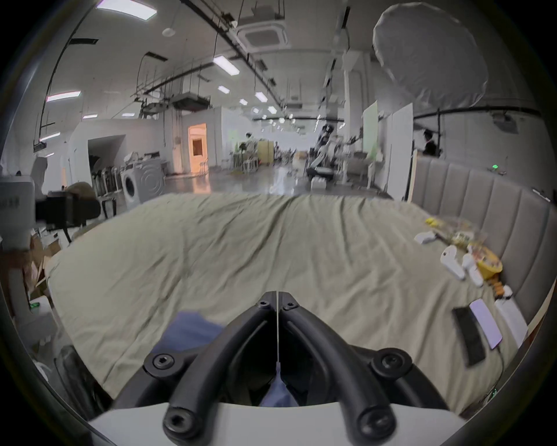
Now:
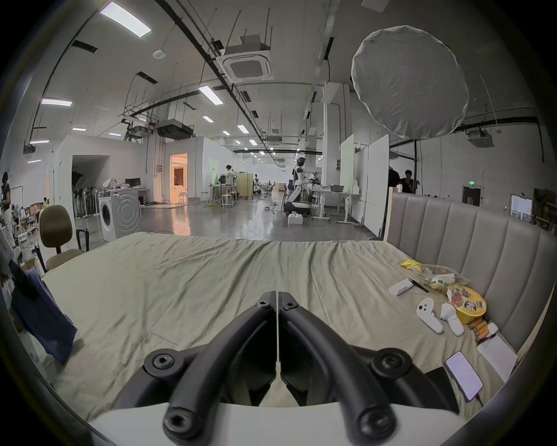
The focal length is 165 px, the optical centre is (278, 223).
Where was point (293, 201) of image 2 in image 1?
[316, 166]
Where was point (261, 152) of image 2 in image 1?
[281, 120]
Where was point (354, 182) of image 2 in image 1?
[377, 149]
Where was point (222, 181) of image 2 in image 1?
[243, 148]
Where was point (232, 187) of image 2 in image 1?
[253, 154]
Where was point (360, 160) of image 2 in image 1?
[383, 128]
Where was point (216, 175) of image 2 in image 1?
[236, 143]
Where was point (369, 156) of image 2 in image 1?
[392, 124]
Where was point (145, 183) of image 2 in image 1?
[164, 156]
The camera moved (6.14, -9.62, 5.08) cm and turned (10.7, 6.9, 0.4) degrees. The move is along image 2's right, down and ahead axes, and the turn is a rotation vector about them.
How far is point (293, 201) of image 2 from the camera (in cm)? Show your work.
Match in image 1: (316, 166)
Lens distortion: small
Corrected for the turn = (316, 166) rotated by (-10.7, -6.9, -0.4) degrees = (294, 199)
Parallax in y = 199 - 201 = -2 px, too small to triangulate
Estimated depth: about 430.5 cm
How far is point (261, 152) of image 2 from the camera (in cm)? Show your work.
Match in image 1: (281, 120)
Lens distortion: too large to triangulate
Estimated depth: about 700.9 cm
